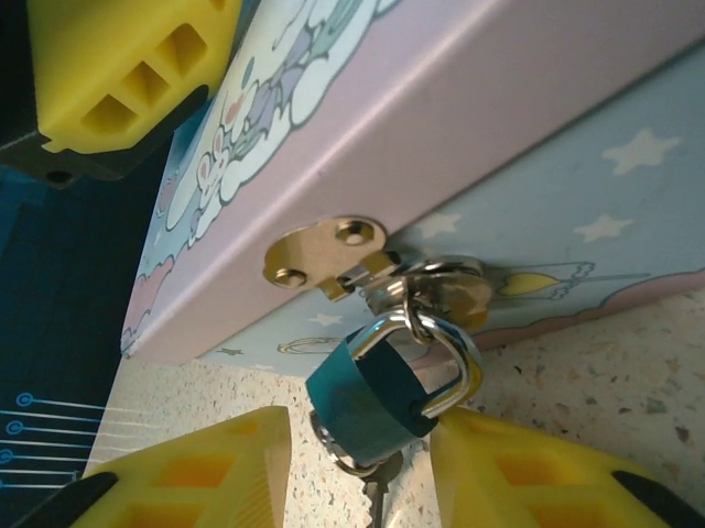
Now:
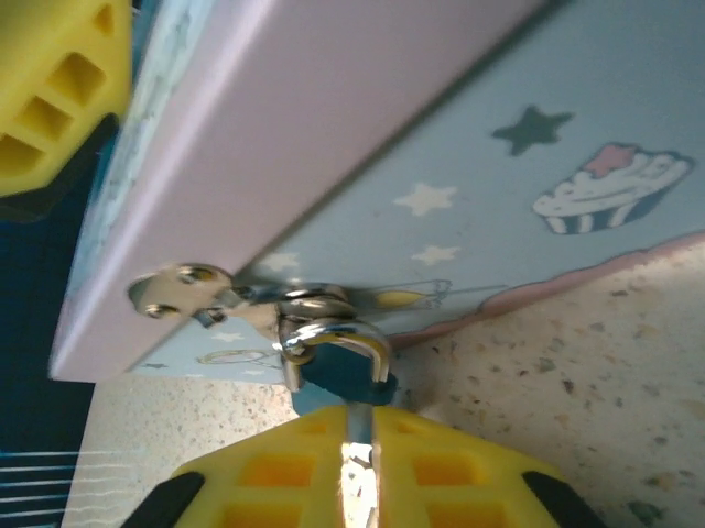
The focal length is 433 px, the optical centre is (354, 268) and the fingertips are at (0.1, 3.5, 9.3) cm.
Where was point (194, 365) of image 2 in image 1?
[271, 354]
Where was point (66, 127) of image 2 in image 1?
[162, 94]
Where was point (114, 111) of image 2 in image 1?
[207, 84]
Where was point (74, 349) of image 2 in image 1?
[166, 321]
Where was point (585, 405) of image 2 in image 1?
[703, 458]
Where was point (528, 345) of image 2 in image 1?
[633, 381]
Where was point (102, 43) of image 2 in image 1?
[212, 17]
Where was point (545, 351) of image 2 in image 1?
[656, 391]
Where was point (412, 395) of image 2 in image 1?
[486, 411]
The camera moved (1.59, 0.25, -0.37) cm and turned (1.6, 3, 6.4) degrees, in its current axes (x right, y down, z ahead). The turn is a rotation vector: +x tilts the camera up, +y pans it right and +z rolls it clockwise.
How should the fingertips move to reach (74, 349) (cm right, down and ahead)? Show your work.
Same point in image 1: (166, 321)
Lens distortion: small
Without the rotation = (166, 321) rotated by (-1.6, -3, -6.4) degrees = (146, 357)
Shift in x = 146 - 74 = 72 px
Pixels from centre = 146 - 354 = -208 px
Depth = (focal length * move right - pixels from centre * move ahead) / shift = (433 * 1.59 - (-208) * (-0.37)) / 72 = (688.47 - 76.96) / 72 = 611.51 / 72 = 8.5 cm
Right of the camera = (x - centre x) * depth / focal length = (74 - 354) * 8.5 / 433 = -5.5 cm
Down from the camera = (y - centre y) * depth / focal length = (349 - 268) * 8.5 / 433 = 1.6 cm
From the fingertips = (right, down, depth) - fingertips = (-5.5, 1.6, 8.5) - (0.1, 3.5, 9.3) = (-5.6, -1.9, -0.8) cm
If I closed now, would that point be between the fingertips? no
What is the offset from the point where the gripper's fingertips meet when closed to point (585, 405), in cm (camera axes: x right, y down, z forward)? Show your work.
Same point in image 1: (703, 458)
Lens distortion: small
Without the rotation = (703, 458) rotated by (-1.6, -3, -6.4) degrees = (689, 427)
Shift in x = 689 - 585 = 104 px
Pixels from centre = 689 - 354 = 335 px
Depth = (focal length * move right - pixels from centre * move ahead) / shift = (433 * 1.59 - 335 * (-0.37)) / 104 = (688.47 - (-123.95)) / 104 = 812.42 / 104 = 7.8 cm
Right of the camera = (x - centre x) * depth / focal length = (585 - 354) * 7.8 / 433 = 4.2 cm
Down from the camera = (y - centre y) * depth / focal length = (405 - 268) * 7.8 / 433 = 2.5 cm
From the fingertips = (right, down, depth) - fingertips = (4.2, 2.5, 7.8) - (0.1, 3.5, 9.3) = (4.1, -1.0, -1.5) cm
If I closed now, would that point be between the fingertips? maybe
